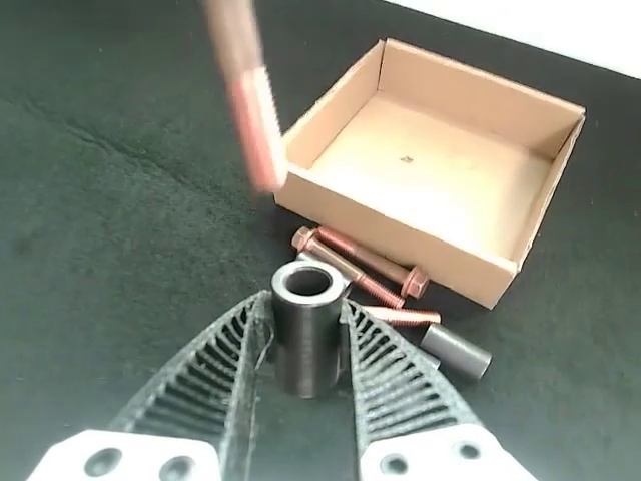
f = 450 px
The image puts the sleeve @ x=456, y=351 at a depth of 23 cm.
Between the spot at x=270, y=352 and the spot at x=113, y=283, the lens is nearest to the spot at x=270, y=352.
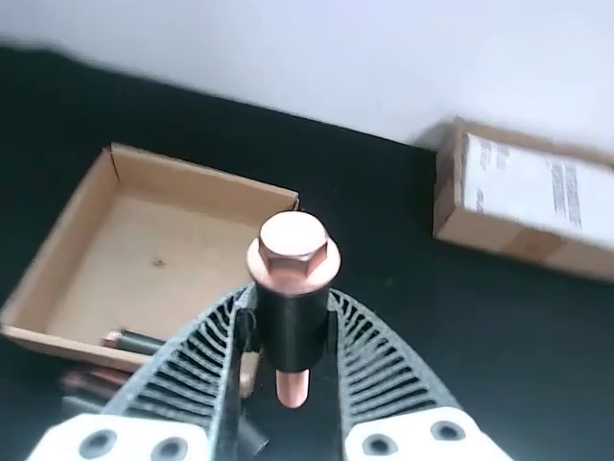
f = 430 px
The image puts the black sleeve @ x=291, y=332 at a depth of 12 cm.
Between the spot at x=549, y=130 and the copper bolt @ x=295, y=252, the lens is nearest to the copper bolt @ x=295, y=252.
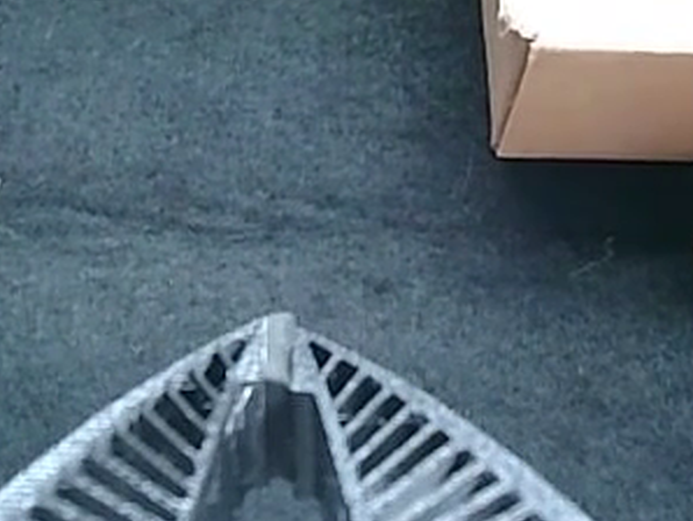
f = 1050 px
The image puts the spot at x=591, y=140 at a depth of 18 cm.
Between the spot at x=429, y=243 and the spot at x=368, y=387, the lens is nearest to the spot at x=368, y=387.
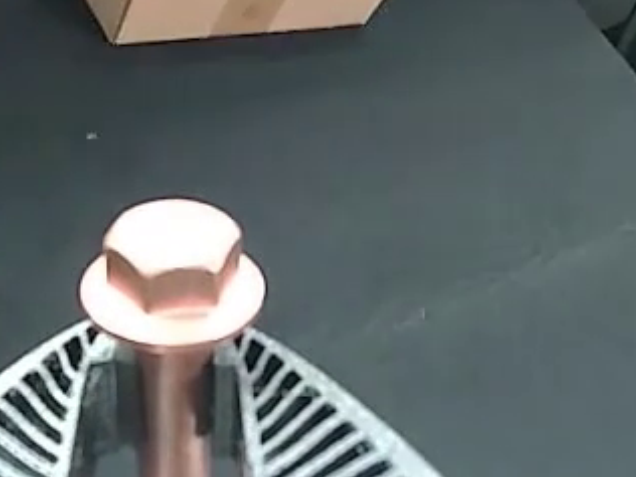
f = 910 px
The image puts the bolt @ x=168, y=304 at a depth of 11 cm.
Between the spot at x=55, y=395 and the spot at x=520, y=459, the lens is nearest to the spot at x=55, y=395.
